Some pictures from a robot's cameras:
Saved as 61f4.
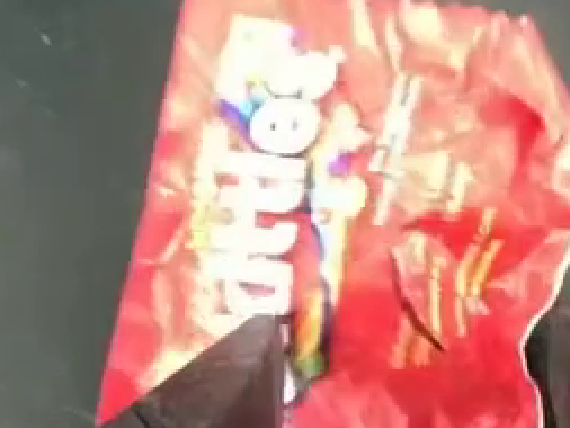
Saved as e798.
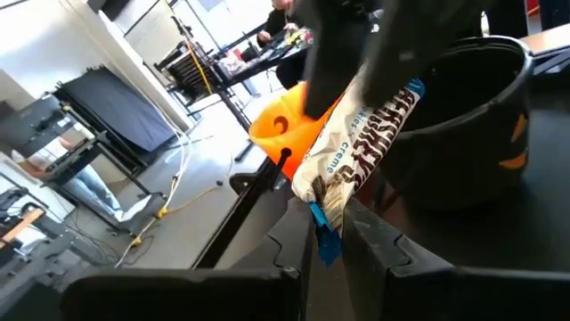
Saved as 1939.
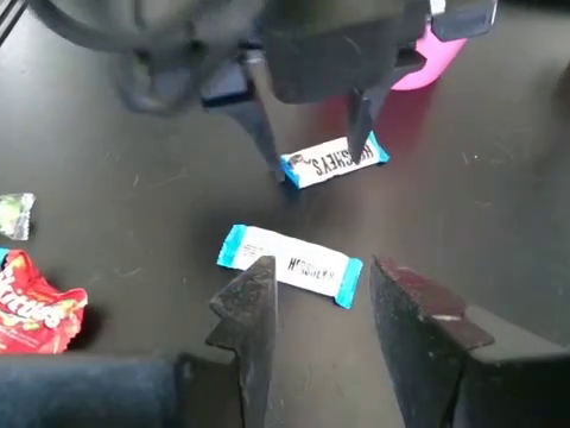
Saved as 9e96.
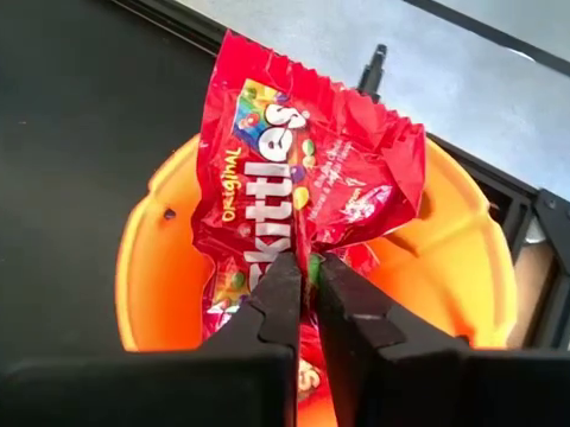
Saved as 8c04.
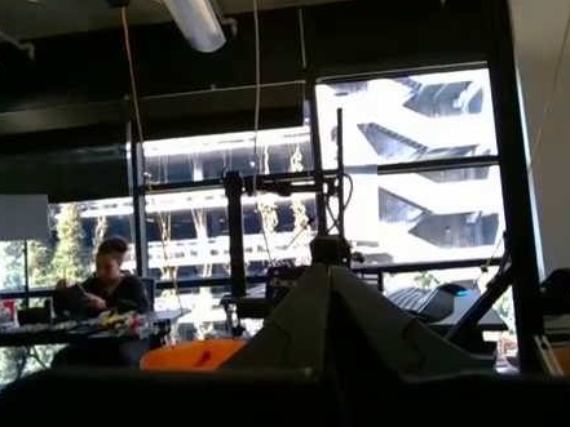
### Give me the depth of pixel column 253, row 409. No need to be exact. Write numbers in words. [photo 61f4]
eight centimetres

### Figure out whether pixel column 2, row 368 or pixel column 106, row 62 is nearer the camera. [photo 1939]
pixel column 2, row 368

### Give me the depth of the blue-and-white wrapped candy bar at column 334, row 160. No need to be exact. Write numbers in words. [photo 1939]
thirty centimetres

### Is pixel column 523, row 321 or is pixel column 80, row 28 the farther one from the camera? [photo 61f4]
pixel column 80, row 28

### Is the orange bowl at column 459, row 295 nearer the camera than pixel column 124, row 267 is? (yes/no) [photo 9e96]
no

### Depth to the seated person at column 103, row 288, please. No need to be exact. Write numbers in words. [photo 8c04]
two hundred sixty-nine centimetres

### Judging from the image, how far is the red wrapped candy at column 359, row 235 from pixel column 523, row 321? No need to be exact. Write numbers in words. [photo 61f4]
three centimetres

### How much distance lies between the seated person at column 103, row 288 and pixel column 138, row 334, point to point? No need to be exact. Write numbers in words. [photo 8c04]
eighty-six centimetres

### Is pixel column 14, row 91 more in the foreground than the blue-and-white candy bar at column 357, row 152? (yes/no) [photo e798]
no

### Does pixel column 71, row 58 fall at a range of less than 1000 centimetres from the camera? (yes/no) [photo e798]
yes

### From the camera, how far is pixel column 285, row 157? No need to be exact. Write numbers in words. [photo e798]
forty-two centimetres

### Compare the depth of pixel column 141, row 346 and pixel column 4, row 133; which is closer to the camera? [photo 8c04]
pixel column 141, row 346

